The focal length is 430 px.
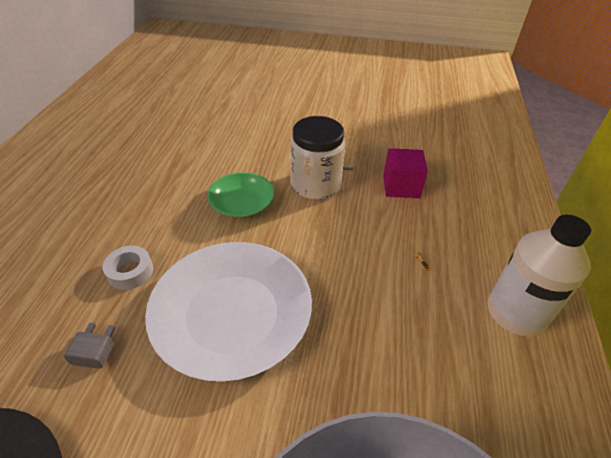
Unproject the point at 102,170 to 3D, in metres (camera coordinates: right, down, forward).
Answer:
(-0.311, -0.090, 0.665)

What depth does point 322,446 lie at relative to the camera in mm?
318

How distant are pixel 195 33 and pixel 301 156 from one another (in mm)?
637

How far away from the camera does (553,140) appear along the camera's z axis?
2.36m

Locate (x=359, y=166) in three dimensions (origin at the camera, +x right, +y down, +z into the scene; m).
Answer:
(0.085, -0.099, 0.683)

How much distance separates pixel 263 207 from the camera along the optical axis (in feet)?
1.93

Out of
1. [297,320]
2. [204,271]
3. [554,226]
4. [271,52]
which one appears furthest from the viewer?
[271,52]

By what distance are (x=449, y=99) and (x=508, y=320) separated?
19.89 inches

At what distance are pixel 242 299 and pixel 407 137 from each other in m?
0.42

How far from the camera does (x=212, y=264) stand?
0.52 m

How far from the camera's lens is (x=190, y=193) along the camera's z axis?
632 millimetres

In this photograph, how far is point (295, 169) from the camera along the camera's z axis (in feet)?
1.97

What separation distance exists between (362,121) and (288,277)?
15.13 inches

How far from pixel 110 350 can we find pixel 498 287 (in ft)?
1.38

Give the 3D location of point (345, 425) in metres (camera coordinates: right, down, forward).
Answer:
(0.028, 0.138, 0.304)

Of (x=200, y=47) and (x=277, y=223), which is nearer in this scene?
(x=277, y=223)

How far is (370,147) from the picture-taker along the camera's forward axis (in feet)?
2.36

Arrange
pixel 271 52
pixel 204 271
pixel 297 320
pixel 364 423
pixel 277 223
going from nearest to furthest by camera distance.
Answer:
pixel 364 423 → pixel 297 320 → pixel 204 271 → pixel 277 223 → pixel 271 52

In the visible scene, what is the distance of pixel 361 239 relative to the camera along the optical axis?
22.57 inches

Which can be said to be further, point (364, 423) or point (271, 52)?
point (271, 52)

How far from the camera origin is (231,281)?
0.52 meters

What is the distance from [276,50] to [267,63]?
6.9cm

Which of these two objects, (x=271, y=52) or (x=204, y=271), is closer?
(x=204, y=271)
